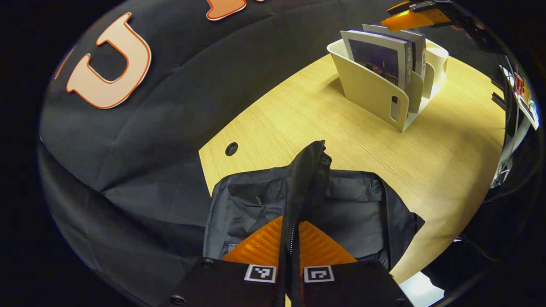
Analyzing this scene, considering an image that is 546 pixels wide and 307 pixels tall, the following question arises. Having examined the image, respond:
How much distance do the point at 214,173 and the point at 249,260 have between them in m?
0.536

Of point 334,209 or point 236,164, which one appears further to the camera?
point 236,164

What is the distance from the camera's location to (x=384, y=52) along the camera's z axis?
8.70 inches

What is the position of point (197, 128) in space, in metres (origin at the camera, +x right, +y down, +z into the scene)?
(-0.295, -0.110, 0.601)

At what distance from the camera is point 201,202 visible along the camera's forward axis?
0.785m

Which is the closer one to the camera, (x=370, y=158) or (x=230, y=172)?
(x=370, y=158)

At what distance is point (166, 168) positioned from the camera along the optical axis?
0.641 metres

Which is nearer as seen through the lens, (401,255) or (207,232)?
(401,255)

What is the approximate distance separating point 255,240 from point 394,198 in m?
0.266

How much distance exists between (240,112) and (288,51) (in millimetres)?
332

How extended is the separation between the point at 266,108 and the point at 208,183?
1.233ft

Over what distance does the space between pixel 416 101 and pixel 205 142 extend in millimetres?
756

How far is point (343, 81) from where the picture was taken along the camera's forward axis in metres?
0.395

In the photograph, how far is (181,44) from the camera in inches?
12.86

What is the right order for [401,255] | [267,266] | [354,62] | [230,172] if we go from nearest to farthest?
[267,266] < [401,255] < [354,62] < [230,172]

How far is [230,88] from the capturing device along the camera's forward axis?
0.543m

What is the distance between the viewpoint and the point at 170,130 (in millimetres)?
537

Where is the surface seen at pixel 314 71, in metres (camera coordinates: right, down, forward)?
(0.159, -0.378, 0.592)

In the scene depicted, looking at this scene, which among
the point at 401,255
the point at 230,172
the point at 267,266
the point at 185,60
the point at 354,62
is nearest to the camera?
the point at 267,266

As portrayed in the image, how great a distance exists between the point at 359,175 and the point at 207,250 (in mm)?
391

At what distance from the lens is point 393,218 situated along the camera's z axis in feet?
0.718

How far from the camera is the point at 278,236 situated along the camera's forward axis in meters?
0.106

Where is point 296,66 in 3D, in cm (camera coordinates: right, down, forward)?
(8.7, -40.2, 59.4)
